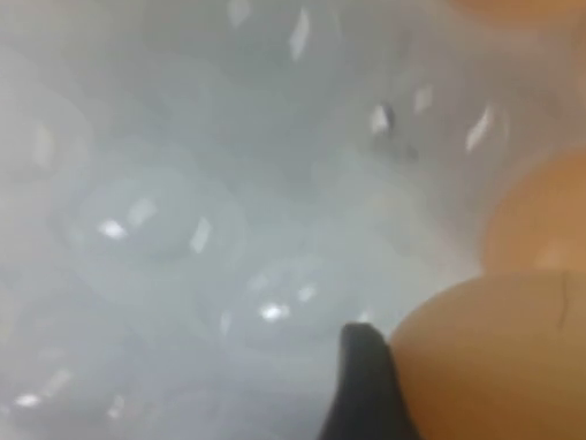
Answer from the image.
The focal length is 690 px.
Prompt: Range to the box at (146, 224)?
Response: The depth is 19.7 cm.

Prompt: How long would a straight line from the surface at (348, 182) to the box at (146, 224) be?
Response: About 5.8 cm.

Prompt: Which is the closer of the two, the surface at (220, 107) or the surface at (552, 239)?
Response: The surface at (552, 239) is the nearer one.

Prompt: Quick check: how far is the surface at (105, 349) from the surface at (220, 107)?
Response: I'd say 7.9 cm.

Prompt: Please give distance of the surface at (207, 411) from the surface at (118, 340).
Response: It comes to 3.4 cm.

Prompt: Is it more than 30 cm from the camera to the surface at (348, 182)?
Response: no

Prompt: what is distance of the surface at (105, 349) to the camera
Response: 20.4 cm, roughly.

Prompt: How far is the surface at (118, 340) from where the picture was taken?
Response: 20.3 cm or so.

